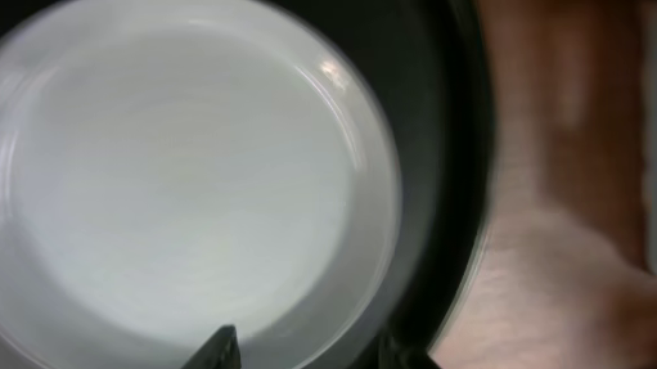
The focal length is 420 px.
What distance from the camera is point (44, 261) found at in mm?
188

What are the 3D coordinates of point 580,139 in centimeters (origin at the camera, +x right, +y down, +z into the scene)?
(14.1, -2.5, 23.8)

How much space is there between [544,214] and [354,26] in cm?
15.2

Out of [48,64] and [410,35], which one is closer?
[48,64]

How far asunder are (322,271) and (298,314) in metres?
0.027

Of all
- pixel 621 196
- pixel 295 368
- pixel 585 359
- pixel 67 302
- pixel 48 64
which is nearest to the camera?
pixel 48 64

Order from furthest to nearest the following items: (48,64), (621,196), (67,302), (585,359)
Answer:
1. (585,359)
2. (621,196)
3. (67,302)
4. (48,64)

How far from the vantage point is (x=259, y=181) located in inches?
7.95

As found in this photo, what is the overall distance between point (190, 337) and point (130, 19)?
6.08 inches

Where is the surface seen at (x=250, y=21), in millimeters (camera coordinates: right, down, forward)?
(-35, -72, 185)

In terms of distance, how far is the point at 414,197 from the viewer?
22.0 centimetres

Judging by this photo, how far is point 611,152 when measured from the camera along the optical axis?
244 millimetres

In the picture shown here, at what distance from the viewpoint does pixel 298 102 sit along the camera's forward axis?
197 mm

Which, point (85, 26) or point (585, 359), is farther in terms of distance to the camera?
point (585, 359)

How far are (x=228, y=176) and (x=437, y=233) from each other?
0.114 meters

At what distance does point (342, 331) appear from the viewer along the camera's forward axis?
22.6cm

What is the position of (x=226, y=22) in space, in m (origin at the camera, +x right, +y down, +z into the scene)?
(-0.045, -0.071, 0.183)

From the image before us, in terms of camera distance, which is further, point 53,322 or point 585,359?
point 585,359

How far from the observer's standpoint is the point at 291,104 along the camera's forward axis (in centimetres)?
19.7

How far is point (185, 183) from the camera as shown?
0.639 feet

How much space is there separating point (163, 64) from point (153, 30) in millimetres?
15

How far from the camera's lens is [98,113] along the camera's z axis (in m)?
0.179

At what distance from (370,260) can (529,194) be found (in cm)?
9.8
